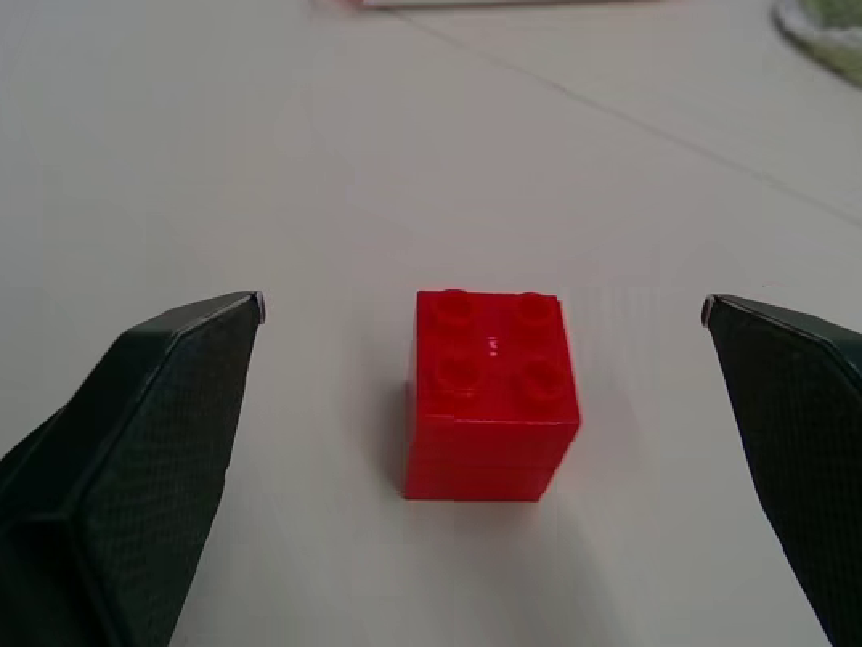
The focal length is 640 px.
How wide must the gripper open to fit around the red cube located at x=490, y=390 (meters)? About 0.032 m
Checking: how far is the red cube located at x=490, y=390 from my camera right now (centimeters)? About 12.5 cm
